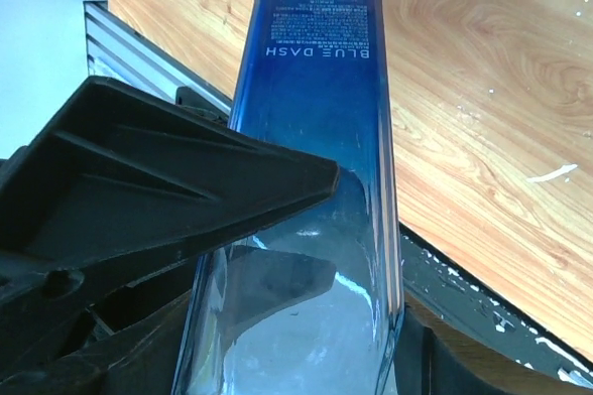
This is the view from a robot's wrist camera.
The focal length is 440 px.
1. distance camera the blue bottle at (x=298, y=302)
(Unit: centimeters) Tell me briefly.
Looks like 11.8 cm.
